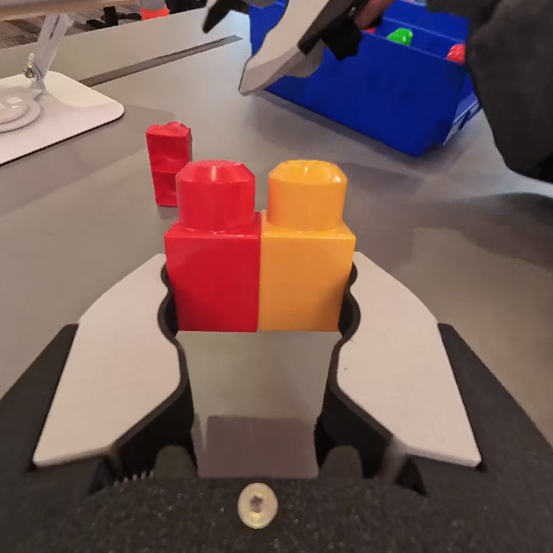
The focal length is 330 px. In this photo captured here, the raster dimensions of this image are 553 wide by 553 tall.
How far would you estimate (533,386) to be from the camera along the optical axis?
22.6 cm

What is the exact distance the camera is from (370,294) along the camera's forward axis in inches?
3.99

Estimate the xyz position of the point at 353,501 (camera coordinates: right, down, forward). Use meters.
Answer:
(0.011, 0.034, 0.050)

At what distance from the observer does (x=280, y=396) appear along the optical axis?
19.8cm

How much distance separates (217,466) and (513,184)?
0.429m

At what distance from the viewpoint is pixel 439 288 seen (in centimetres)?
27.1

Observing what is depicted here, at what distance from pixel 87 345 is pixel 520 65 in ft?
1.146

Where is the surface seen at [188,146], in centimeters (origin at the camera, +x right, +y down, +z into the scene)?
(-7.0, -10.3, 25.7)

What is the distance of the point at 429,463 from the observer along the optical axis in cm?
5.9

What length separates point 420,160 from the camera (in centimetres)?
40.0

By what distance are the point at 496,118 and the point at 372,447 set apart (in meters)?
0.340

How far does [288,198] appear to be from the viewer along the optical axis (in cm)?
10.6

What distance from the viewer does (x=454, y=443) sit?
6.2cm

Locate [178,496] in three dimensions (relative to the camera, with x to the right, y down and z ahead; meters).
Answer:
(-0.015, 0.034, 0.049)

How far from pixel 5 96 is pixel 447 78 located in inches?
18.54

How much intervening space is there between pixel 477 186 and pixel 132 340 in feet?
1.350

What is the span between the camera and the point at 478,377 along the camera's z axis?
0.248ft
